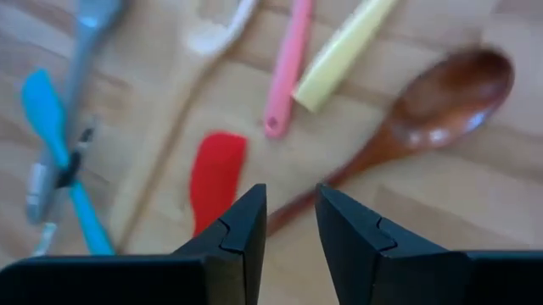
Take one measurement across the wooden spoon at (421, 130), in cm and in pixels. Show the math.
True span: about 3.4 cm
Edges: (398, 97), (434, 149)
Span in the image = sqrt((434 - 398)^2 + (149 - 97)^2) = 63 px
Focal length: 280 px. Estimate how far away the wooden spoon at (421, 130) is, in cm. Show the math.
Distance = focal length * true span / span in the image = 280 * 3.4 / 63 = 15.1 cm
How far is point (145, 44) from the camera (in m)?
0.24
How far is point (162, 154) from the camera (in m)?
0.22
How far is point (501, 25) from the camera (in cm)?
15.2
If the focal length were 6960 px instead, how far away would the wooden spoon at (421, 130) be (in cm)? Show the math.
Distance = focal length * true span / span in the image = 6960 * 3.4 / 63 = 375.6 cm
